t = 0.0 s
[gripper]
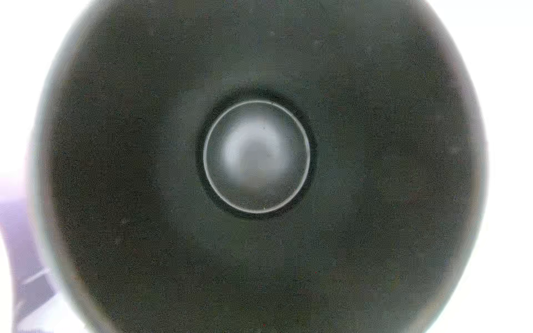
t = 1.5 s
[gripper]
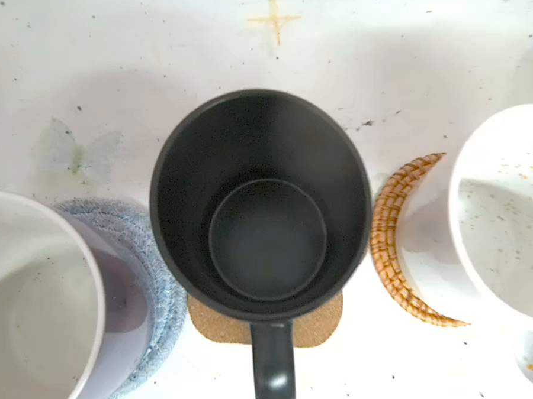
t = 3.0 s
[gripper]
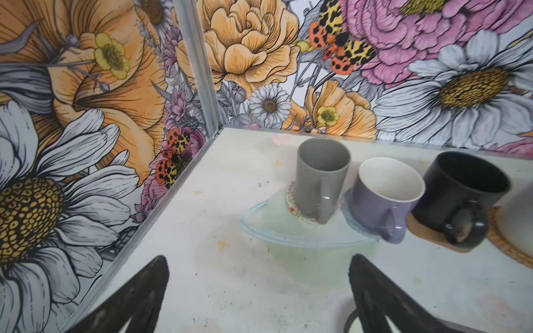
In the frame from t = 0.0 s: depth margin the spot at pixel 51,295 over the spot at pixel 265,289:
4.3 cm
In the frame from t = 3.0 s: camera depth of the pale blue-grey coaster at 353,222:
33.3 cm
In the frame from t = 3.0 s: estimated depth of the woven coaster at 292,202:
36.9 cm
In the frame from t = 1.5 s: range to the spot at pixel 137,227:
24.9 cm
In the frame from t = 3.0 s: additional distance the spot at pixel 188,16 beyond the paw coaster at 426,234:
14.7 cm
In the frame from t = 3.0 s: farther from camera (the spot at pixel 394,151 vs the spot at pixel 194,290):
the spot at pixel 394,151
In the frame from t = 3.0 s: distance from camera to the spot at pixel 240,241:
32.7 cm
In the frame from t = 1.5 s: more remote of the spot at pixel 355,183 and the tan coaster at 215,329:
the tan coaster at 215,329
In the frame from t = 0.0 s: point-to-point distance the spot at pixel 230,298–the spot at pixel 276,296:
2.2 cm
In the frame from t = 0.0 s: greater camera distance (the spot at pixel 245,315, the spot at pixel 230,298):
the spot at pixel 230,298
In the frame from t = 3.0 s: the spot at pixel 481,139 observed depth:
45.5 cm
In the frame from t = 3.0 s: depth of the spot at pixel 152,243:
33.6 cm
